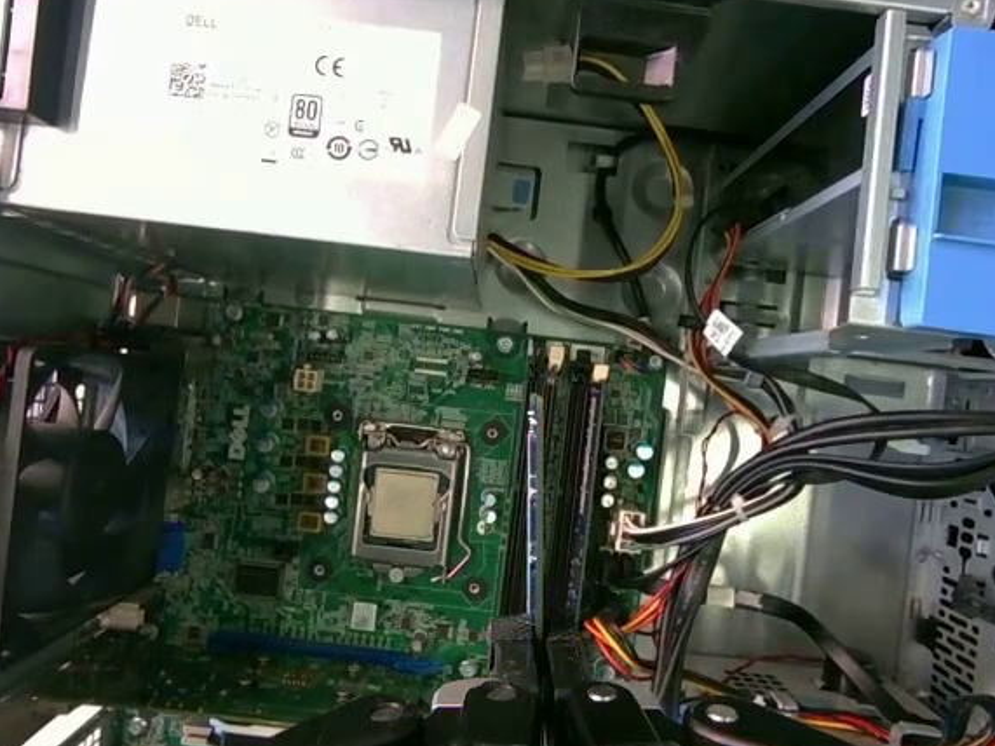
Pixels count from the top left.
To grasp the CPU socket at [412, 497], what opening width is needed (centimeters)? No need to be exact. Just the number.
5
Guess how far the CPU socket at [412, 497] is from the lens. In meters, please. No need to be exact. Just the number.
0.33
